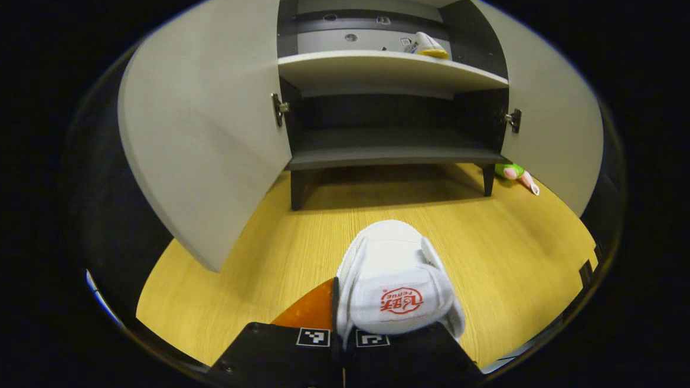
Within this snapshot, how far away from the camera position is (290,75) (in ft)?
0.887

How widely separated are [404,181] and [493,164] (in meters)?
0.226

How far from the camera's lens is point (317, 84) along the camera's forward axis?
376 mm

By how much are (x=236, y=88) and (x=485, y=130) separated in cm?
47.2

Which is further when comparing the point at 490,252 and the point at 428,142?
the point at 428,142

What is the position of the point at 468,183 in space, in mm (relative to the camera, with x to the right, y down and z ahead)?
(321, -33, 417)

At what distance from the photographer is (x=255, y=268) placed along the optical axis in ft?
0.849

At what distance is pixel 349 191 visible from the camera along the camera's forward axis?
1.411ft

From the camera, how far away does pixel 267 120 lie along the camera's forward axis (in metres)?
0.225

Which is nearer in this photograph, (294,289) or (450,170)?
(294,289)

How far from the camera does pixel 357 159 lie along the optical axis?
290 millimetres

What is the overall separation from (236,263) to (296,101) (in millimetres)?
399

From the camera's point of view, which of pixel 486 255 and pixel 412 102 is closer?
pixel 486 255

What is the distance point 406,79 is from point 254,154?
0.364 meters

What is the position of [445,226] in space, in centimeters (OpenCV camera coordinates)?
(18.0, 6.6, 30.1)

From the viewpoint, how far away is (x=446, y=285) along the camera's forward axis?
88 millimetres

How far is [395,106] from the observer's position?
1.594ft

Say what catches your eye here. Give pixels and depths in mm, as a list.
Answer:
- yellow wooden floor (504, 244): 235 mm
- grey shoe cabinet (386, 73): 295 mm
- white shoe (393, 280): 98 mm
